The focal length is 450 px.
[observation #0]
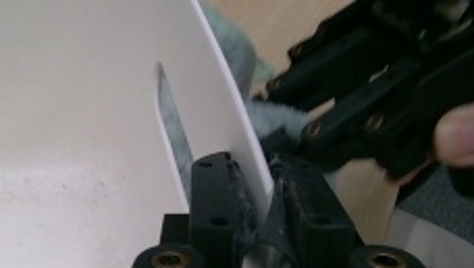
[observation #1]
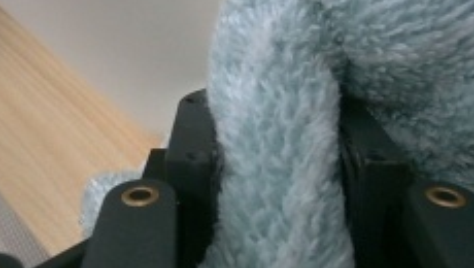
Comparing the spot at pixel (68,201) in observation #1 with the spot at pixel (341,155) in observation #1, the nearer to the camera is the spot at pixel (341,155) in observation #1.
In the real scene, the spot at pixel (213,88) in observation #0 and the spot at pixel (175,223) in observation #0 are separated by 54 millimeters, point to point.
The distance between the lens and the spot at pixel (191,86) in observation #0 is 160 millimeters.
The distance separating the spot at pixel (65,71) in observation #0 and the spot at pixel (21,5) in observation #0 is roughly 36 millimeters.
